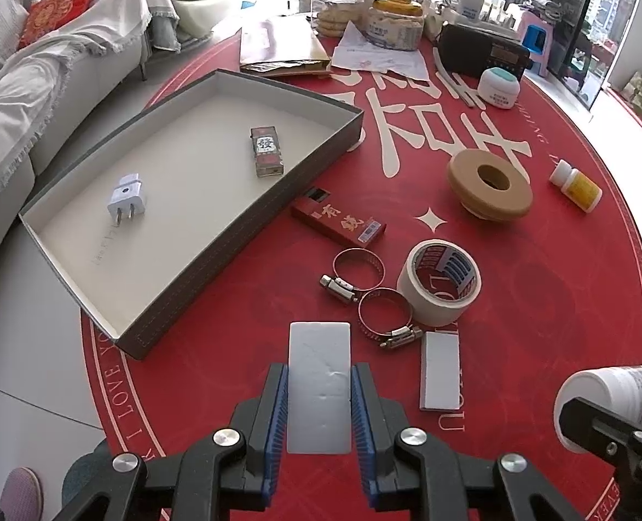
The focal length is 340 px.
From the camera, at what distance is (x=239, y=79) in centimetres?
35.1

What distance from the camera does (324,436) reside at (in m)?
0.107

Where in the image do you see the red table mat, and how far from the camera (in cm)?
(535, 299), 23.0 cm

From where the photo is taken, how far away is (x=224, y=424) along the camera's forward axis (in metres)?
0.173

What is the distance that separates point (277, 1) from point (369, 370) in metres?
3.163

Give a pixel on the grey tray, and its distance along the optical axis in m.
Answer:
[161,294], 0.180 m

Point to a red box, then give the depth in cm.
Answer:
(337, 224), 24.6 cm

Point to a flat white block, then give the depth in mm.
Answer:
(320, 381), 114 mm

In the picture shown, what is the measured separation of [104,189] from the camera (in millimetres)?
277

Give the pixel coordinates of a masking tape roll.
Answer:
(439,288)

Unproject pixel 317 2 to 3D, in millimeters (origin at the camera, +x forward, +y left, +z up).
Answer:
(483, 5, 476)

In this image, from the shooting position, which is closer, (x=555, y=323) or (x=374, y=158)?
(x=555, y=323)

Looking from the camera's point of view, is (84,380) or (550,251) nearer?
(550,251)

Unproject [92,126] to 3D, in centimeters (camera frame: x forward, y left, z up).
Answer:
(112.8, 97.7, 60.5)

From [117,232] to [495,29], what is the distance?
25.12 inches

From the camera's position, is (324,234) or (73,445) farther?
(73,445)

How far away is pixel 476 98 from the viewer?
0.423 m

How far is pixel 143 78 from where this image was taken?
1.353m

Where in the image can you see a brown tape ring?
(490, 186)

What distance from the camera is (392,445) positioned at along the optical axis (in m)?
0.073

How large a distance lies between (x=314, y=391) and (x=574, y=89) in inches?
103.44

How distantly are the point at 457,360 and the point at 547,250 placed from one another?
0.160 metres

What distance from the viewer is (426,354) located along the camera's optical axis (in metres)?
0.193
